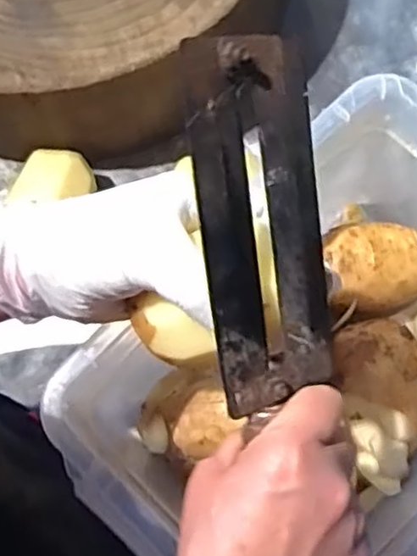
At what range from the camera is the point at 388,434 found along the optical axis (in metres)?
0.441

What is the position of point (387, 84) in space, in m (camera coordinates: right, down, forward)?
(0.116, -0.125, 0.424)

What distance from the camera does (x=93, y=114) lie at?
0.514m

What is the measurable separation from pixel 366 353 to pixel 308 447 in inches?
7.95

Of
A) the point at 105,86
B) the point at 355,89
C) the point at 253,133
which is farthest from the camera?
the point at 105,86

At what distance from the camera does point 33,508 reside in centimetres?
29.1

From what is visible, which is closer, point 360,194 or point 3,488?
point 3,488

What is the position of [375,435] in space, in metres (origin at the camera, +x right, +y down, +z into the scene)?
(0.117, 0.110, 0.444)

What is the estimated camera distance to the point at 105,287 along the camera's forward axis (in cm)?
30.2

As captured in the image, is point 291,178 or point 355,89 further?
point 355,89

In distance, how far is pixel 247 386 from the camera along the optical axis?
0.288m

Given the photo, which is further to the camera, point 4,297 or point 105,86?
point 105,86

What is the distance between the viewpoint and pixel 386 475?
435 mm

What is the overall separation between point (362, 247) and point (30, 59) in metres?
0.274

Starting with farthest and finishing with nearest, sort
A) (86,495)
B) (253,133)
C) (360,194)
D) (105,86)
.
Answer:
(360,194) > (105,86) > (86,495) > (253,133)

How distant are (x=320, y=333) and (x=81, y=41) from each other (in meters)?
0.304

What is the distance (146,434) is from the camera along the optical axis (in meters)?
0.506

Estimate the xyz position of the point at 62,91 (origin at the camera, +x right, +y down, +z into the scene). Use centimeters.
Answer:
(-10.4, -13.2, 48.3)

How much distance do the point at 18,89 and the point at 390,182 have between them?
296mm

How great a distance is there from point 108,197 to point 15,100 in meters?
0.211

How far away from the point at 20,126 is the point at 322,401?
1.159ft

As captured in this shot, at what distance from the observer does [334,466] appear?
27.3 cm

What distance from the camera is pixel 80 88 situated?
0.483m
